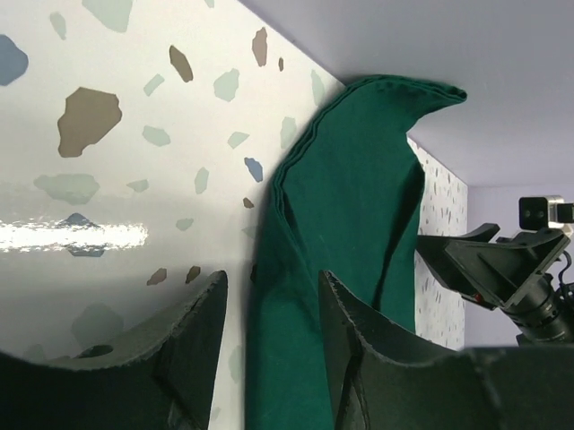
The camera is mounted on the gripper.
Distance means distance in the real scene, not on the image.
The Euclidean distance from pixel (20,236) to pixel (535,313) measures 448 mm.
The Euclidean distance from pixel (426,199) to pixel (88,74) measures 425 mm.
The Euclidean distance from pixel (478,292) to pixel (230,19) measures 361 mm.
